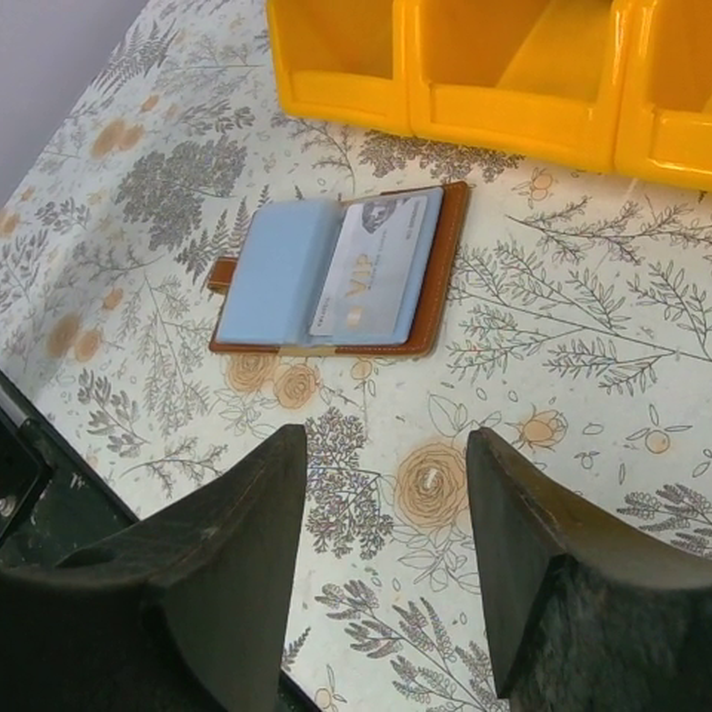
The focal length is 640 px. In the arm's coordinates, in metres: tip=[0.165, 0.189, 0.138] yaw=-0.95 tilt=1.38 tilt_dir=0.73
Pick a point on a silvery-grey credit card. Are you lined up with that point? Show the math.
Silvery-grey credit card: at (371, 263)
Going straight down, the gripper lands at: (559, 546)
Gap right in the picture ≈ -0.080 m
Gap up in the picture ≈ 0.159 m
Picture right, in the arm's axes = (cos(yaw), sin(yaw)) = (cos(-0.95), sin(-0.95)) = (0.582, -0.813)
Picture up, in the arm's axes = (-sin(yaw), cos(yaw)) = (0.813, 0.582)
Move = gap right · picture right + gap up · picture up = -0.080 · (0.582, -0.813) + 0.159 · (0.813, 0.582) = (0.083, 0.158) m
New position = tip + move = (0.165, 0.189) + (0.083, 0.158) = (0.248, 0.347) m
Length of the move = √(0.083² + 0.158²) = 0.178 m
Lined up (within 0.02 m)? 0.178 ≥ 0.02, so no
